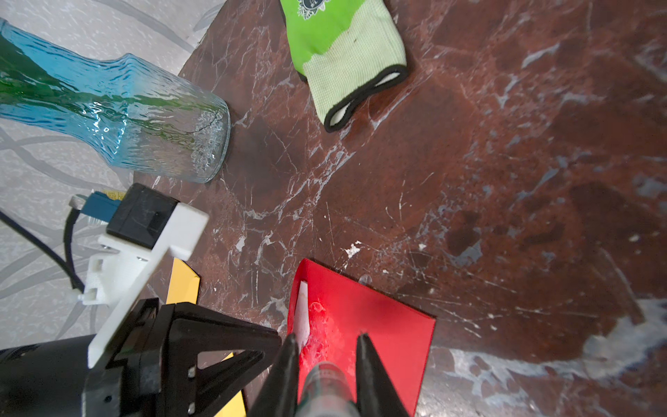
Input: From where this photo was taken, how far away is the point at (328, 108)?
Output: It's roughly 19.5cm from the lens.
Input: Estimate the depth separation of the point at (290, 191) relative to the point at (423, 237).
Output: The point at (290, 191) is 8.3cm farther back.
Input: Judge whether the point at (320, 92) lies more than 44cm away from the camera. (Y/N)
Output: N
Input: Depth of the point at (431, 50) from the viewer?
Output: About 15.7cm from the camera.
